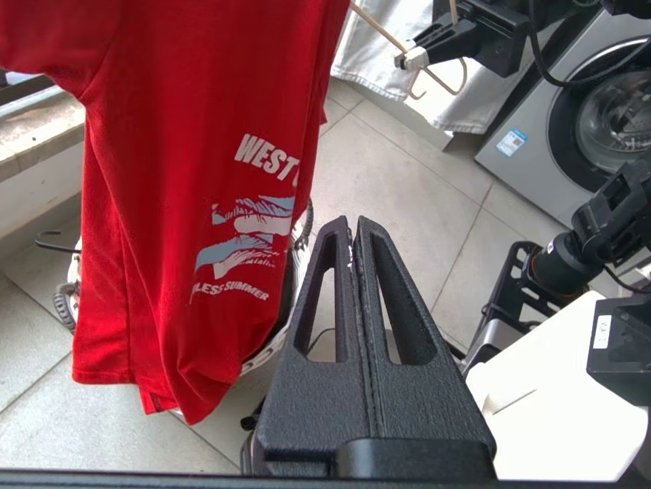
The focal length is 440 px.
Which one is more in the foreground, the surface at (568,444) or the surface at (471,175)? -> surface at (568,444)
Quick one: depth of the surface at (345,106) (metres)? Digits only. -> 1.73
Determine whether the surface at (441,196) is located at a distance greater than 4m from the camera. -> no
How far is it from the surface at (345,106) over to the surface at (439,204) (metres)? Digits only. -> 0.54
Which would the camera see as farther away: the surface at (444,249) or the surface at (494,147)? -> surface at (494,147)
